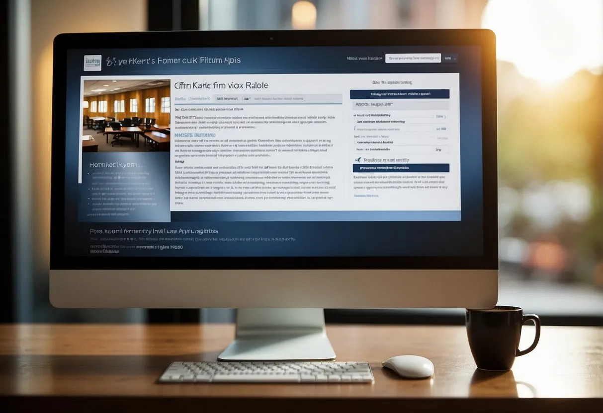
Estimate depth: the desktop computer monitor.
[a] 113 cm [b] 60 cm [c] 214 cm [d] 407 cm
[a] 113 cm
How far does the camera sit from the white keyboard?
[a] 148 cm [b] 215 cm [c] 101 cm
[c] 101 cm
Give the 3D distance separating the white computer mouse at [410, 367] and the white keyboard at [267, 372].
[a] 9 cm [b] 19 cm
[b] 19 cm
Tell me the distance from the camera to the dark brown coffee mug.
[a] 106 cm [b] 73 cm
[a] 106 cm
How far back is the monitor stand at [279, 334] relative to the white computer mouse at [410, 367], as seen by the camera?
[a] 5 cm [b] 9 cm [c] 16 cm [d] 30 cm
[c] 16 cm
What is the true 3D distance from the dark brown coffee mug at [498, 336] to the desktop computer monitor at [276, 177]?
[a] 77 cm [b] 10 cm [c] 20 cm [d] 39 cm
[d] 39 cm
